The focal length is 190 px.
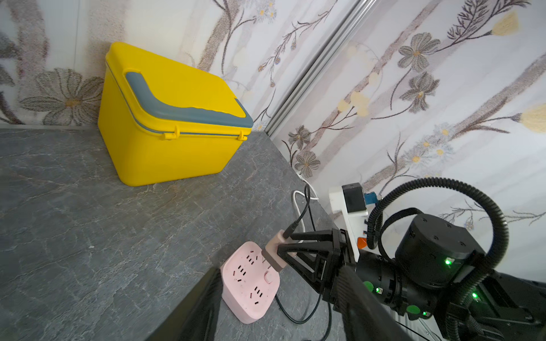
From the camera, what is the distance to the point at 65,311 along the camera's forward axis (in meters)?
0.198

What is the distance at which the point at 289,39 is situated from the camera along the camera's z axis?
22.39 inches

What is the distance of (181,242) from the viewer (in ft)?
1.034

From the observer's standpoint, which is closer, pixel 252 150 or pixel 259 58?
pixel 259 58

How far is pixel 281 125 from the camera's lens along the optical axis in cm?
84.5

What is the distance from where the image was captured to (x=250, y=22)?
44.2 centimetres

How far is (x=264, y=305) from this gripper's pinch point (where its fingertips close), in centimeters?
26.5

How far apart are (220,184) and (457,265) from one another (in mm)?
418

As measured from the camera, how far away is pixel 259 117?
776 mm

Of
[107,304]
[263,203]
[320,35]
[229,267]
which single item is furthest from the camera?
[320,35]

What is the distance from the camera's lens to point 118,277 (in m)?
0.240

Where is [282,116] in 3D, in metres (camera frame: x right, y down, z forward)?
(0.023, -0.208, 0.818)

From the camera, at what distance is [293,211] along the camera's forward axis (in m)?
0.584

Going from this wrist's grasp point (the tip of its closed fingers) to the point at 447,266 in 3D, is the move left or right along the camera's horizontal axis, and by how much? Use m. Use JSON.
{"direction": "right", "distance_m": 0.179}

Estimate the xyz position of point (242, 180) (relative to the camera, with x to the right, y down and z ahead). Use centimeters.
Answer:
(-9.6, 3.0, 51.8)

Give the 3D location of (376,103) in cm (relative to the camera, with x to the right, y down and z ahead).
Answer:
(34.1, -21.0, 65.7)

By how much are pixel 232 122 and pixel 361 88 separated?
0.529 meters

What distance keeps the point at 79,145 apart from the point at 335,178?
720mm

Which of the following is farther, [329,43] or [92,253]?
[329,43]

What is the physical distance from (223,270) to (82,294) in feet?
0.529

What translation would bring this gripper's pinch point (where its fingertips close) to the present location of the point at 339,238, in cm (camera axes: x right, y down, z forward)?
(9.2, 4.7, 18.8)

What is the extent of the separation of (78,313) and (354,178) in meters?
0.739

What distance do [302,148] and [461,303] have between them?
0.652 m

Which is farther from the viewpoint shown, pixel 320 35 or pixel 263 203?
pixel 320 35

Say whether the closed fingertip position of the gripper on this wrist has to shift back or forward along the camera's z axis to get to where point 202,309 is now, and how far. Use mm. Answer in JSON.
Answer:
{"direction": "back", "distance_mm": 21}

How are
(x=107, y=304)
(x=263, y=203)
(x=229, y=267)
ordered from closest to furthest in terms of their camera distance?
(x=107, y=304) → (x=229, y=267) → (x=263, y=203)

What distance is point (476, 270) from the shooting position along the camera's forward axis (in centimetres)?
19.6
